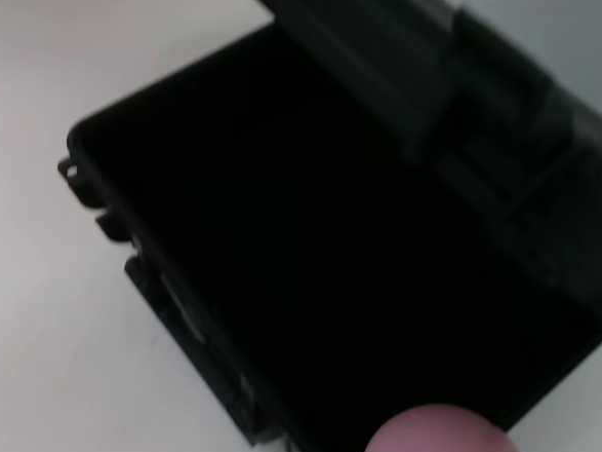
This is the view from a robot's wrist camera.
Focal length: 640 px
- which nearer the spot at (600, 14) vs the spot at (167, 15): the spot at (600, 14)
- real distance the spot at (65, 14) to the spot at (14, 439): 0.359 m
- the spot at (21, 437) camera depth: 0.363 m
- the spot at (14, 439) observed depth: 0.363 m
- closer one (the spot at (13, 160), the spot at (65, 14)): the spot at (13, 160)
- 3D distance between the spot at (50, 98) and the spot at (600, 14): 0.417 m
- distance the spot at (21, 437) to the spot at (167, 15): 0.360 m
